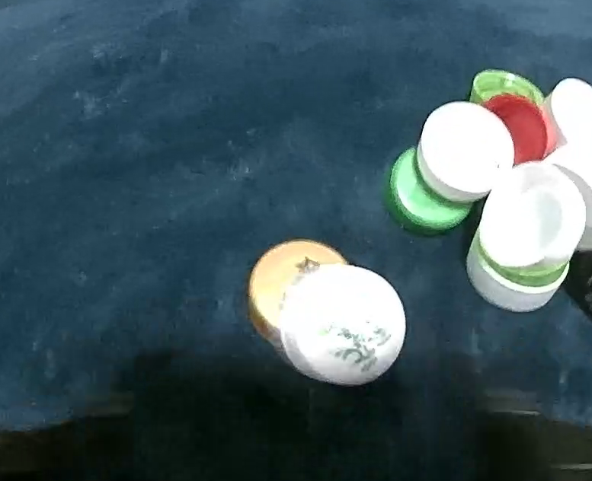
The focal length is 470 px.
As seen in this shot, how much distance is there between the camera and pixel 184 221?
149mm

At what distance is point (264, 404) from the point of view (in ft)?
0.402

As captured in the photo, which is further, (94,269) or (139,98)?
(139,98)

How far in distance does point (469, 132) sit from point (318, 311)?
0.074 meters

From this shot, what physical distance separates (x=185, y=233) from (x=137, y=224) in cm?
1.7

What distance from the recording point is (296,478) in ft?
0.373

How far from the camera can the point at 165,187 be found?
15.6cm

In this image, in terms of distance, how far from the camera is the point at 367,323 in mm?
110

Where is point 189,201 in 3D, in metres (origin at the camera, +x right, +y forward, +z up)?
(-0.035, 0.153, 0.013)

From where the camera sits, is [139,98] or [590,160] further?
[139,98]

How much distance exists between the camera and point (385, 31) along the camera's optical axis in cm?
20.3

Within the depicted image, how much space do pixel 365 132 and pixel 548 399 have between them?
11.1 centimetres

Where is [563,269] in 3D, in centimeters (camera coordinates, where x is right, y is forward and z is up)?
(7.6, 11.8, -1.0)

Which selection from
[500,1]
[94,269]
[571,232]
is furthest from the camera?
[500,1]

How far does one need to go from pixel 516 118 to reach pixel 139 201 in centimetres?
12.9

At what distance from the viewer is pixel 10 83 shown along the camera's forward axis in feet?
0.624

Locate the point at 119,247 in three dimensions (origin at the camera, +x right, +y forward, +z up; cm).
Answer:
(-5.7, 14.4, -0.3)

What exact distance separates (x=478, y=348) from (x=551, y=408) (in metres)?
0.030

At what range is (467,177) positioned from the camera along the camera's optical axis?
0.429 feet

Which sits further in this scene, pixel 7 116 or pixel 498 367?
pixel 7 116

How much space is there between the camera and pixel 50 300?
0.135m

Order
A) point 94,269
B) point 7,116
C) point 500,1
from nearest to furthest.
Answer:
1. point 94,269
2. point 7,116
3. point 500,1

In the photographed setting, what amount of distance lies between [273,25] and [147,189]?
10.5 cm
